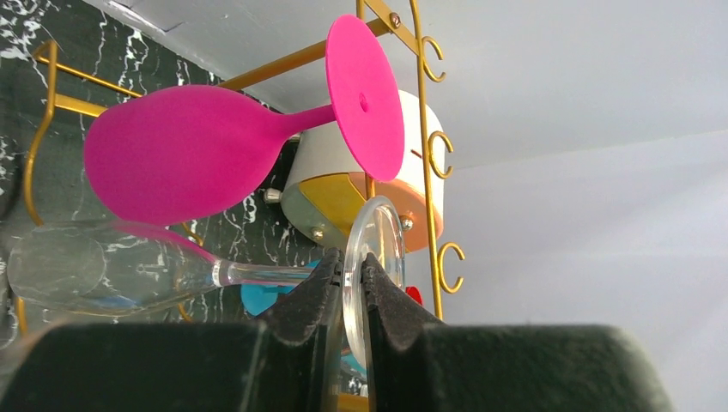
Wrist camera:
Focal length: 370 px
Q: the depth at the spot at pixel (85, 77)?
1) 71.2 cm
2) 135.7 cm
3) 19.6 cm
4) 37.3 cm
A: 4)
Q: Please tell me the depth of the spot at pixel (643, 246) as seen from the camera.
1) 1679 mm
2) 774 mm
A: 2)
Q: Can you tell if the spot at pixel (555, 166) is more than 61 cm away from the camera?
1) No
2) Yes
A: 2)
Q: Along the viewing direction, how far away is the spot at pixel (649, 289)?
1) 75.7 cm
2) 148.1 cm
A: 1)
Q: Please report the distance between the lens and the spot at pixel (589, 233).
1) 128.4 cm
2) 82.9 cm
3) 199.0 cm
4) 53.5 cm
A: 2)
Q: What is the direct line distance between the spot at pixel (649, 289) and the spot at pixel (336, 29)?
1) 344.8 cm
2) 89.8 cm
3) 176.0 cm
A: 2)
